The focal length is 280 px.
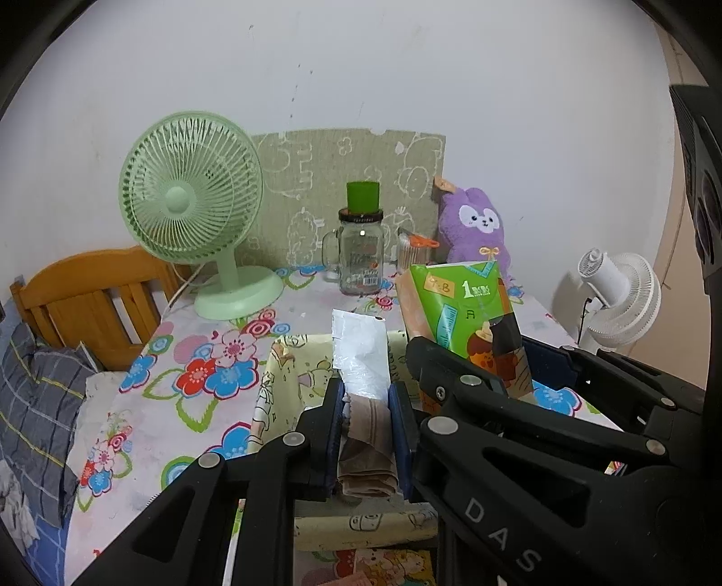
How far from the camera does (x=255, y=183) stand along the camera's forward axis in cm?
29.7

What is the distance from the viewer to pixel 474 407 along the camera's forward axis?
72mm

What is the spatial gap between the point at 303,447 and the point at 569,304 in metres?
0.972

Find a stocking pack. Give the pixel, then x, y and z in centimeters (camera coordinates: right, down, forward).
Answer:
(361, 361), at (-0.1, 2.0, 12.2)

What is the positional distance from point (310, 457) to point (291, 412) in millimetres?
153

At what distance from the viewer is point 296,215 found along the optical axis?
20.22 inches

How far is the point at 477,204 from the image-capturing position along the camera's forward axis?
1.585 ft

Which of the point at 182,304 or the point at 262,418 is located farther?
the point at 182,304

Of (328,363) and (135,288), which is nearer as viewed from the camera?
(328,363)

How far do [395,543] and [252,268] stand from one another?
507mm

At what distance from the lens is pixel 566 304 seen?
0.736 metres

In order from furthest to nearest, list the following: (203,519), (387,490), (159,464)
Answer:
(159,464)
(387,490)
(203,519)

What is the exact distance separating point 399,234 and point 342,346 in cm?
44.2

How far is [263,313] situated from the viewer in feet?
1.390

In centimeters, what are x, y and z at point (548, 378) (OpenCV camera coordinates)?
(8.7, 3.0, 10.8)

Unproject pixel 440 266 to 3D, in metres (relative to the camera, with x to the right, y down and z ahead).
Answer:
(0.034, -0.022, 0.119)

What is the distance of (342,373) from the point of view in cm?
11.7

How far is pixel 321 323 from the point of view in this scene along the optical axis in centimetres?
40.3
